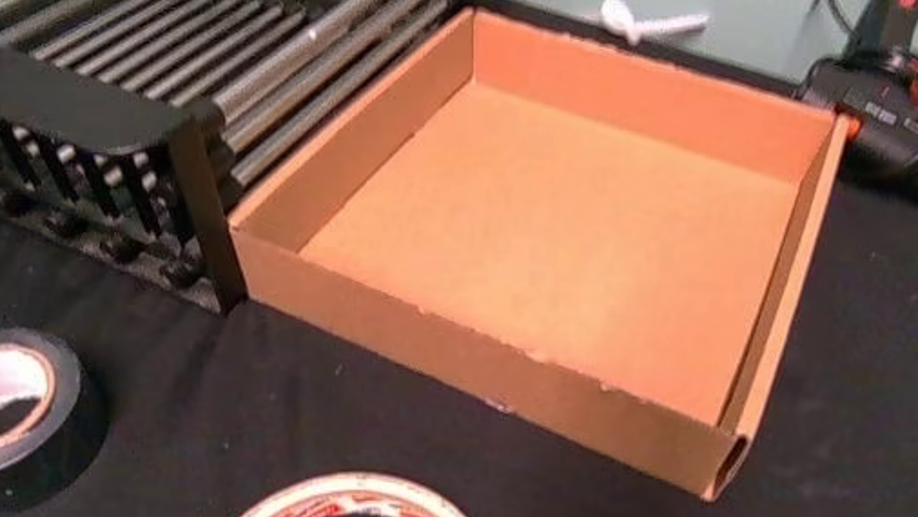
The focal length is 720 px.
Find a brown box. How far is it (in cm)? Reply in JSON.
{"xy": [561, 224], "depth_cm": 33.1}
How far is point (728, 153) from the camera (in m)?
0.366
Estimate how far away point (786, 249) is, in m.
0.305
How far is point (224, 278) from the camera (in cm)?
27.6
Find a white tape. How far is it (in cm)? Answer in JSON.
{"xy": [334, 496], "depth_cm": 23.1}
